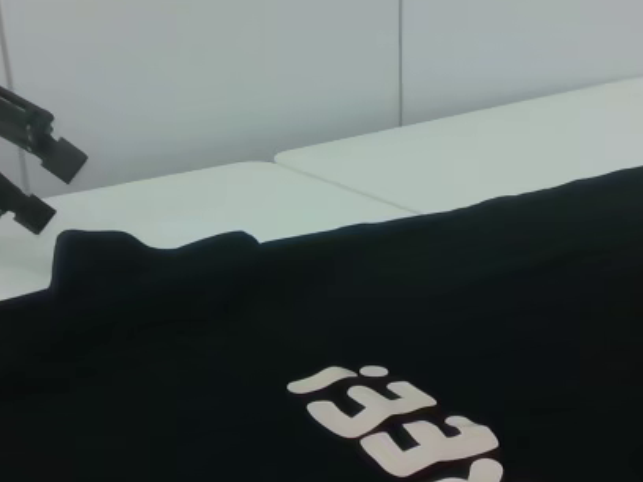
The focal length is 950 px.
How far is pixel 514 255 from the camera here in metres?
0.612

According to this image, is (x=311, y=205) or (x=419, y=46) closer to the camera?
(x=311, y=205)

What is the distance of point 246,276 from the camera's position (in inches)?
22.84

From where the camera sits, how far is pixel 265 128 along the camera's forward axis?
3.071 feet

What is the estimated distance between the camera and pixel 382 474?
383 millimetres

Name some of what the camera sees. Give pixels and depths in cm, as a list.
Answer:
- white wall [246,8]: 89.2 cm

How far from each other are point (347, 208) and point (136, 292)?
0.222 m

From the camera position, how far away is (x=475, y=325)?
20.33 inches

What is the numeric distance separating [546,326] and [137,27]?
0.498 m

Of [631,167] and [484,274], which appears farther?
[631,167]

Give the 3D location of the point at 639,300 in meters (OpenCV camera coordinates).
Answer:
(0.176, 0.033, 0.540)

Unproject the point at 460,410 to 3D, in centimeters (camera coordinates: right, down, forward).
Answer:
(6.2, 7.6, 43.0)

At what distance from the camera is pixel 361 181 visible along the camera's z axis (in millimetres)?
799

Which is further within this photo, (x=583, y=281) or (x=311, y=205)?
(x=311, y=205)

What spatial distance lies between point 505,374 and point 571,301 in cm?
9.9

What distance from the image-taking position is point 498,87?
1059mm

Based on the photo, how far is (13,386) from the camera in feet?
1.511

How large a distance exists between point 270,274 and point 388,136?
0.401 metres
